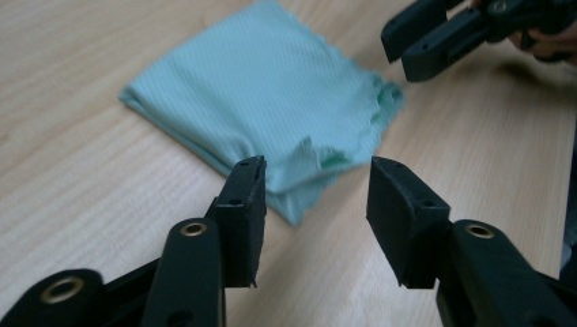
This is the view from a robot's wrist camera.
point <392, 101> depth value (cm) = 19.9
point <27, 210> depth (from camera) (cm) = 12.7
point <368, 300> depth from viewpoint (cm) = 13.4
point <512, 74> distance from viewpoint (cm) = 24.2
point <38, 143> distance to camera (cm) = 14.2
